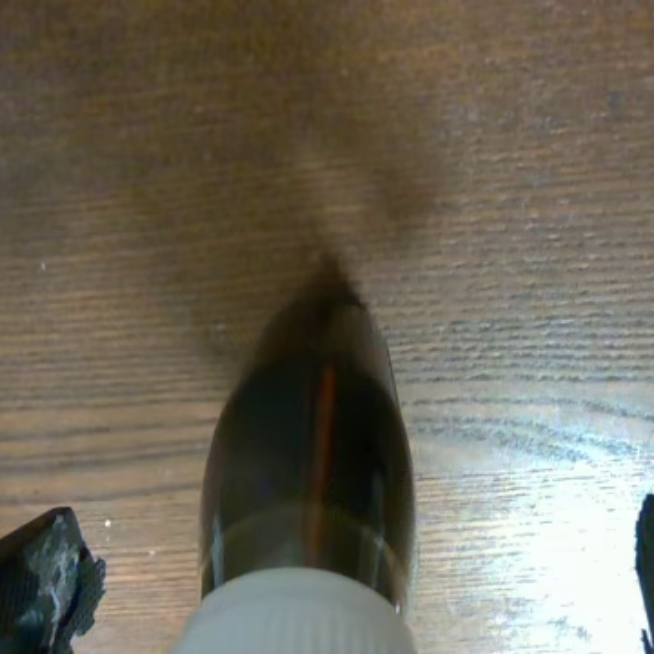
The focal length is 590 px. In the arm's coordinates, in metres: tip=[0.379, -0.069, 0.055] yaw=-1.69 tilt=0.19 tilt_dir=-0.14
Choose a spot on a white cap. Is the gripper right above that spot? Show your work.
White cap: pixel (287, 609)
Going straight down, the gripper lands at: (336, 400)
Offset right in the image ≈ -0.005 m
Offset up in the image ≈ 0.016 m, after correcting for the viewing angle (in raw pixels, the point is below the landing spot)
Image right, in the arm's axes = (cos(yaw), sin(yaw)) = (cos(-1.69), sin(-1.69)) = (-0.119, -0.993)
Image up, in the arm's axes = (-sin(yaw), cos(yaw)) = (0.993, -0.119)
Move = offset right · image right + offset up · image up = -0.005 · (-0.119, -0.993) + 0.016 · (0.993, -0.119) = (0.016, 0.003) m
Goal = tip + move = (0.379, -0.069) + (0.016, 0.003) = (0.395, -0.066) m
Distance to move = √(0.016² + 0.003²) = 0.016 m
Lined up (within 0.02 m)? 0.016 < 0.02, so yes
